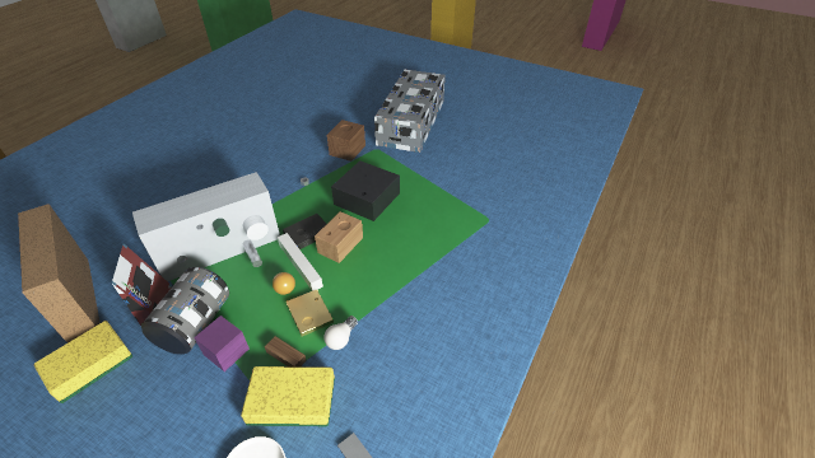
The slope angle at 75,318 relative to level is 90 deg.
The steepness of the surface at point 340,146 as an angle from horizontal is 90 deg.
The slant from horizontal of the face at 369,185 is 0 deg.
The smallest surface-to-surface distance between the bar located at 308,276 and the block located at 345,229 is 1 inch.
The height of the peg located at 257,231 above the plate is 1 inch.
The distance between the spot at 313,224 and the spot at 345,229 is 3 inches.
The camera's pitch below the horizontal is 44 deg.
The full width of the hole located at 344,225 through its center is 1 inch.
